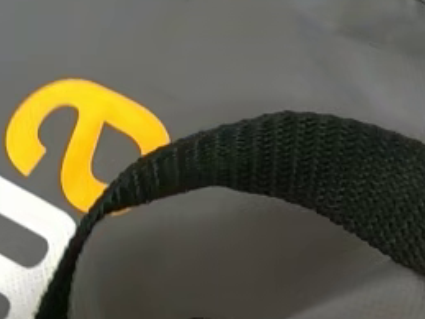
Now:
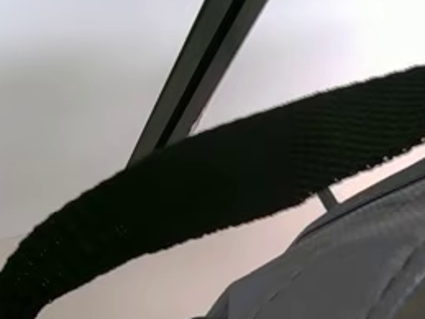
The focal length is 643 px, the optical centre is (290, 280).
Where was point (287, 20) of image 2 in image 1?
out of view
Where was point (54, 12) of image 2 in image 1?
out of view
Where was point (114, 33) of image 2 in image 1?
out of view
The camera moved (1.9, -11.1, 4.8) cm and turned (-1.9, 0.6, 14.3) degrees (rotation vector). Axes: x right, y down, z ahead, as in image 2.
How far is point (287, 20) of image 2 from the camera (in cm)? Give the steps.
Match in image 1: out of view, so can't triangulate
Estimated depth: about 36.9 cm
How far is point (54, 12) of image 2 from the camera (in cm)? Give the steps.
Match in image 1: out of view, so can't triangulate
Estimated depth: about 27.1 cm
